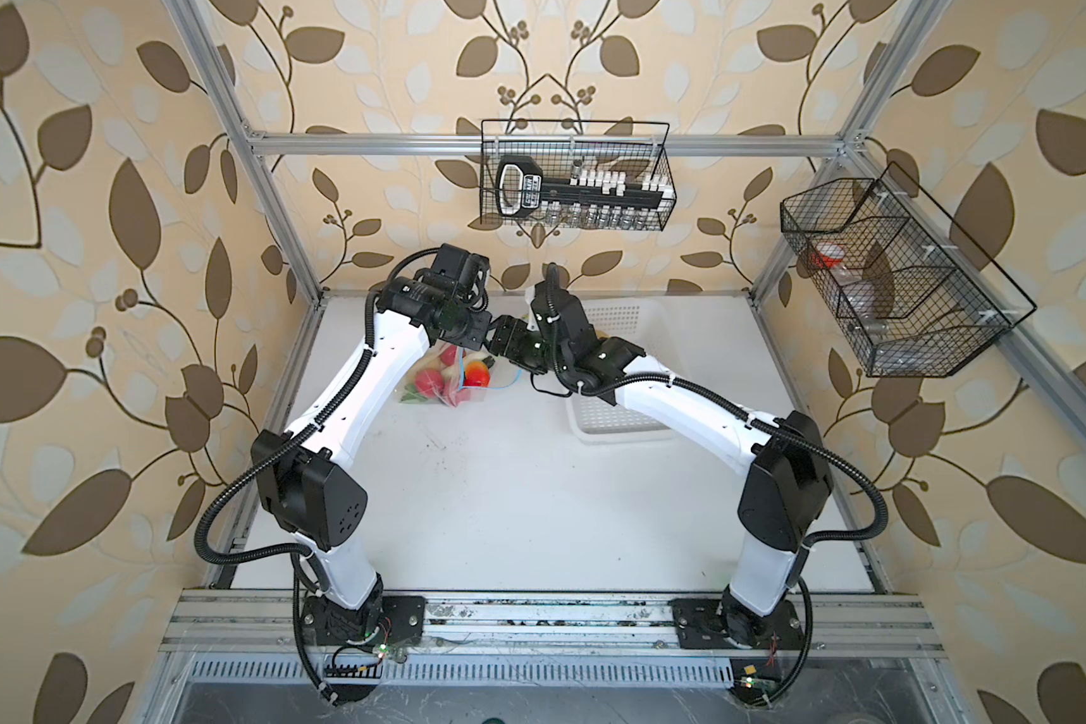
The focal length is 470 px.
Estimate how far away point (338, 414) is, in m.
0.473
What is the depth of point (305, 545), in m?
0.526
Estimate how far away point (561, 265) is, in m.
1.197
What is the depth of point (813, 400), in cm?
106.6
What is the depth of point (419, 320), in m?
0.535
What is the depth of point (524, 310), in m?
0.642
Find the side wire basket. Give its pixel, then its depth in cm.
(875, 258), 82.0 cm
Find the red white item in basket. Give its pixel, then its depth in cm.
(827, 255), 81.9 cm
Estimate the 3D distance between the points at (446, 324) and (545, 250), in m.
0.632
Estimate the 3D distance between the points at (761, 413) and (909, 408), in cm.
51.8
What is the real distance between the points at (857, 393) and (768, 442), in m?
0.618
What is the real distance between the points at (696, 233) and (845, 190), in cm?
29.5
